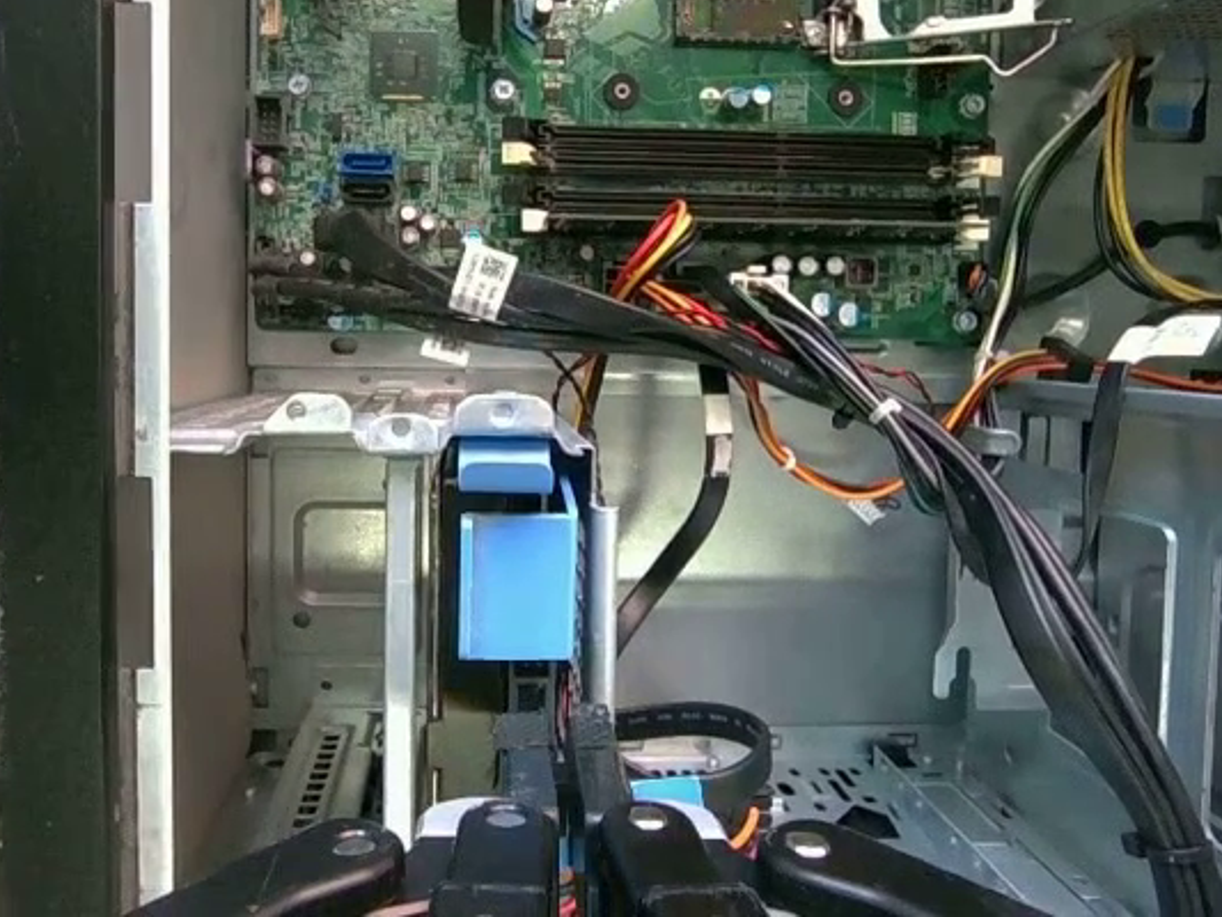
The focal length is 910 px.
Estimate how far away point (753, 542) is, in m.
0.324
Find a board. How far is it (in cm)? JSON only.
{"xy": [372, 67], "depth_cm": 29.3}
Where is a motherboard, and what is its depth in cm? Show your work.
Pixel: (535, 28)
Edges: (253, 70), (986, 80)
Size in pixels = sqrt((986 - 253)^2 + (80 - 70)^2) = 733 px
Real size ≈ 24.1 cm
Distance from the camera = focal length * real size / size in pixels = 910 * 24.1 / 733 = 29.9 cm
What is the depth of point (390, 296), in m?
0.241
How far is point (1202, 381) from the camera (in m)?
0.216
